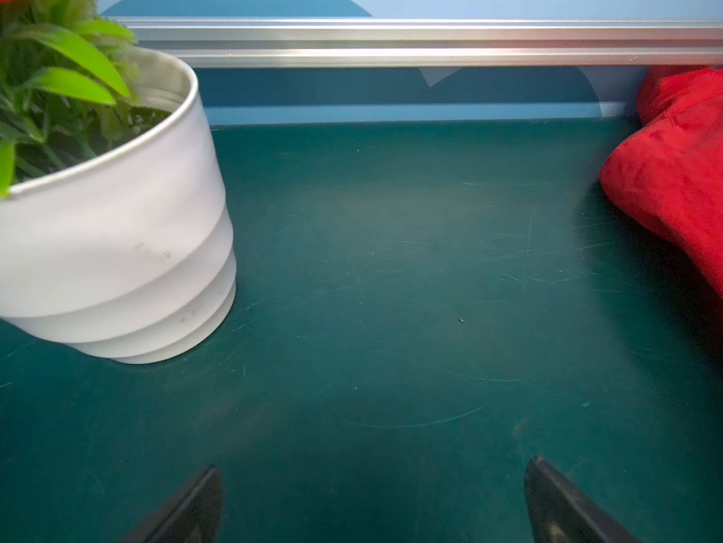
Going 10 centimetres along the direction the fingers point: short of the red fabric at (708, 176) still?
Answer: Yep
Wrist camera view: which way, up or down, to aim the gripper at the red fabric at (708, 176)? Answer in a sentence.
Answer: In the camera picture, the jaws need to travel toward the red fabric at (708, 176) by going up.
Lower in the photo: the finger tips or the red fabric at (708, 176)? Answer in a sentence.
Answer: The finger tips are lower in the photo.
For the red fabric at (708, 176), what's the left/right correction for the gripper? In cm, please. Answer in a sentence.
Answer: I need to move sideways to line up with the red fabric at (708, 176), and the move is 23 centimetres right.
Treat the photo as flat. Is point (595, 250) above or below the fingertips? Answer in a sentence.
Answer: In the photo, point (595, 250) is above the fingertips.
